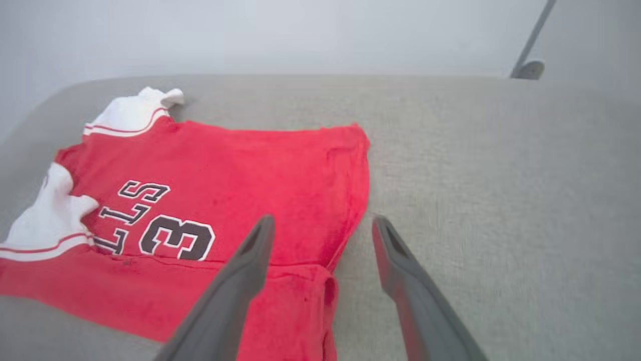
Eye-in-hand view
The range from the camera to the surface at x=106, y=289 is 22.2 cm.
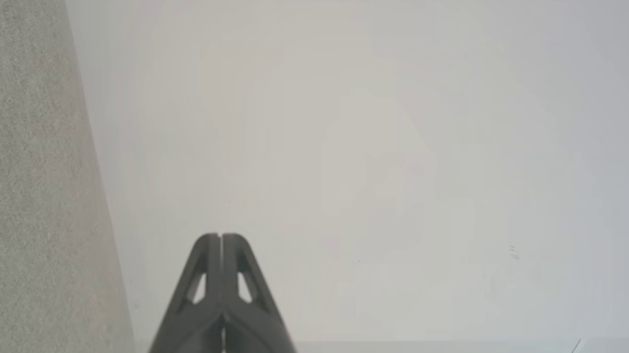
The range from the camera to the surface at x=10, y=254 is 21.2 cm.
